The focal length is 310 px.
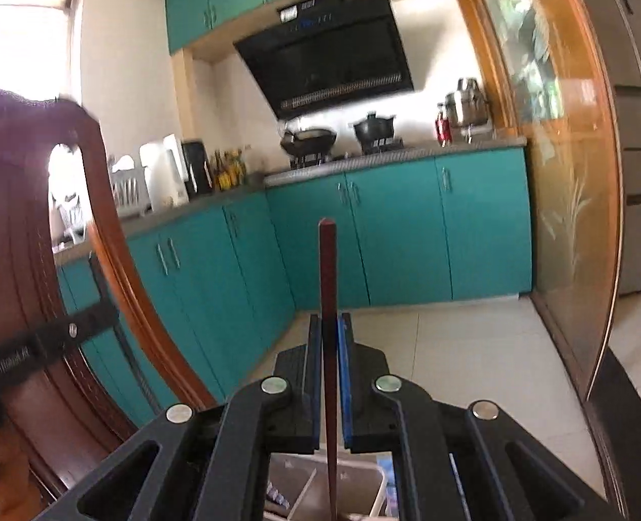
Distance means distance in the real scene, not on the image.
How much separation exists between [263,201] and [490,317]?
118.1 cm

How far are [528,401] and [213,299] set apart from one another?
1.126 metres

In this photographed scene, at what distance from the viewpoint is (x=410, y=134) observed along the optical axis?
1608 mm

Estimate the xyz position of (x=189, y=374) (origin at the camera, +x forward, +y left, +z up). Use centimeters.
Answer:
(35.1, 16.5, -14.4)

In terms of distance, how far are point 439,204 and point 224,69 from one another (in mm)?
1693

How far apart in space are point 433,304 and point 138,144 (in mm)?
1697

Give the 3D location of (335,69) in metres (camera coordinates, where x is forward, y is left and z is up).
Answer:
(1.458, -0.074, 1.027)

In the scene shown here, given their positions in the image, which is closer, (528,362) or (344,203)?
(528,362)

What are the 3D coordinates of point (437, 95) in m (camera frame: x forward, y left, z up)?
(1.488, -0.654, 0.922)

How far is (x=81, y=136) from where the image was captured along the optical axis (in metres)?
0.271

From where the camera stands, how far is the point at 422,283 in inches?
55.18

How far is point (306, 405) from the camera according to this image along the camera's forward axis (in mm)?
78

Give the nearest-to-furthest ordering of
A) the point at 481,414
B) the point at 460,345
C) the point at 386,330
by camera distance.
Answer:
the point at 481,414, the point at 460,345, the point at 386,330

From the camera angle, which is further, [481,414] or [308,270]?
[308,270]

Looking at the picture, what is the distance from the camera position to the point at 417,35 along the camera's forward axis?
1.400 m

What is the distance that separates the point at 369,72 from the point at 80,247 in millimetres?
1551

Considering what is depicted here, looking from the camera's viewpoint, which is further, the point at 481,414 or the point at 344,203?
the point at 344,203

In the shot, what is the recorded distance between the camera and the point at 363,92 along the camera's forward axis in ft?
5.036

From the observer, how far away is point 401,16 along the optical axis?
1.379 meters

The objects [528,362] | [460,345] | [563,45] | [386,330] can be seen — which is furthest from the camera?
[386,330]

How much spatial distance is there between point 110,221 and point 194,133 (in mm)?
1581

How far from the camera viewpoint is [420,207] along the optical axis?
127.9 cm

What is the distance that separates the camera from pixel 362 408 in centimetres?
7.4
